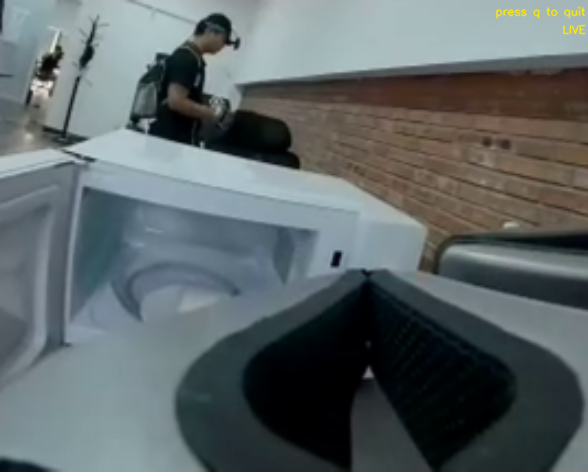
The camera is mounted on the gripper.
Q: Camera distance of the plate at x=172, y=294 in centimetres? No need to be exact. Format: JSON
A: {"value_cm": 51}
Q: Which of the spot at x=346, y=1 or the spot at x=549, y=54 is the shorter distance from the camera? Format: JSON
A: {"value": "spot at x=549, y=54"}
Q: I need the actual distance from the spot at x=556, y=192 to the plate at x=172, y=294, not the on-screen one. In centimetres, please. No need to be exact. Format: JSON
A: {"value_cm": 87}
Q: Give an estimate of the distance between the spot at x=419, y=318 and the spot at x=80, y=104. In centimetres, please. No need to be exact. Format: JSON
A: {"value_cm": 512}
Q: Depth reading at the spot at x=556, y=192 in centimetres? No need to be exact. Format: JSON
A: {"value_cm": 71}
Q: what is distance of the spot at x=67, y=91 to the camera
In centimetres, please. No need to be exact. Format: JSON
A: {"value_cm": 388}
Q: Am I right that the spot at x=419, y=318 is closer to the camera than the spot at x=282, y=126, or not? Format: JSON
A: {"value": true}
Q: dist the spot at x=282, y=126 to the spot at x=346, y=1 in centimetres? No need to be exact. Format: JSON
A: {"value_cm": 87}
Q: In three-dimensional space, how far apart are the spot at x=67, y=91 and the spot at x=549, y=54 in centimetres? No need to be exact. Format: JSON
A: {"value_cm": 514}
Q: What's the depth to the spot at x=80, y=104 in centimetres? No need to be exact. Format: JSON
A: {"value_cm": 398}
